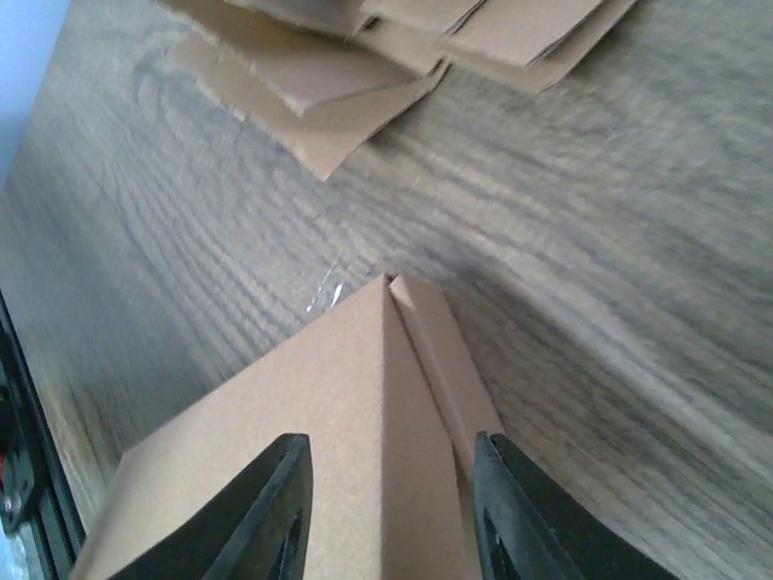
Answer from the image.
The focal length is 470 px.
**Question:** In this picture, how far from the camera is the paper box at [377, 380]?
**Answer:** 5.4 inches, roughly.

